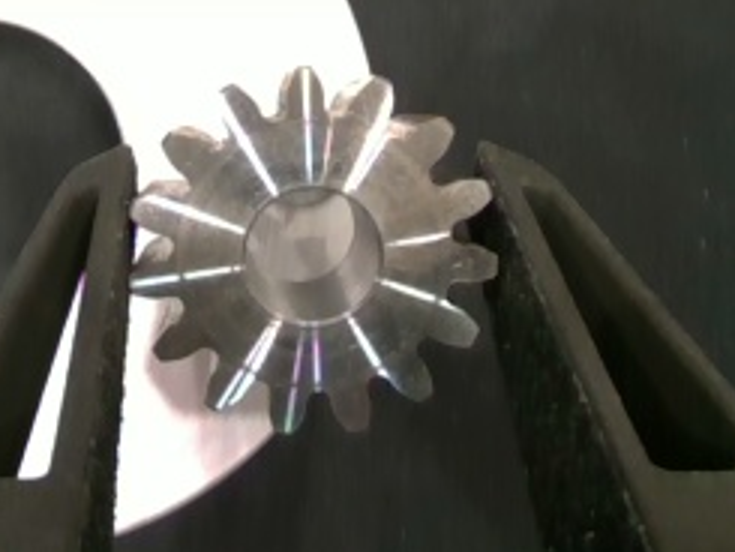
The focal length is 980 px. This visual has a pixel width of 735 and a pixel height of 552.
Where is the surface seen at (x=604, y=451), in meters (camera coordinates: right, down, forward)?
(0.019, 0.014, 0.084)

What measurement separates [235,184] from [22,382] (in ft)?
0.107

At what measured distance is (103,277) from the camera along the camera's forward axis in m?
0.096

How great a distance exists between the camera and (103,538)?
0.083m

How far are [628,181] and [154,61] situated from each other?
8.7cm

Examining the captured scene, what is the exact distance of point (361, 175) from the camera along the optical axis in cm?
10.7

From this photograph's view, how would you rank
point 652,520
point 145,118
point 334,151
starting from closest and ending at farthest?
point 652,520
point 334,151
point 145,118

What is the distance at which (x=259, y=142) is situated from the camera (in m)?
0.106

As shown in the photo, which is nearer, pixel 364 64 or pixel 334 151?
pixel 334 151

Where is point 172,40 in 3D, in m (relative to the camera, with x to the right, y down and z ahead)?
(-0.034, -0.040, 0.162)

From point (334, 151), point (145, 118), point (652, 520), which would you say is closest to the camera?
point (652, 520)

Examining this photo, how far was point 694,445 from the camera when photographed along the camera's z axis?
0.295 feet

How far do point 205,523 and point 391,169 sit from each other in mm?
100

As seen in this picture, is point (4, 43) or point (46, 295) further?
point (4, 43)

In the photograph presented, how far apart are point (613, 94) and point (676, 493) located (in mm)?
112

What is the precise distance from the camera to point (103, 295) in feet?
0.308

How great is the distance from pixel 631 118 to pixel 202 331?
0.102m

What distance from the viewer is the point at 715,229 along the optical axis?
186 millimetres

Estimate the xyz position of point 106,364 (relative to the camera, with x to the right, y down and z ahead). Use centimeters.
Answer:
(-2.4, 0.8, 8.8)

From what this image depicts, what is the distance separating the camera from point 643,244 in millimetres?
184

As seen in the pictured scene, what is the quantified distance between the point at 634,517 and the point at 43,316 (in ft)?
0.182

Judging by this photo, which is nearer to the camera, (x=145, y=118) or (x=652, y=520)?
(x=652, y=520)

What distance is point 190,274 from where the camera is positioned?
0.353 feet
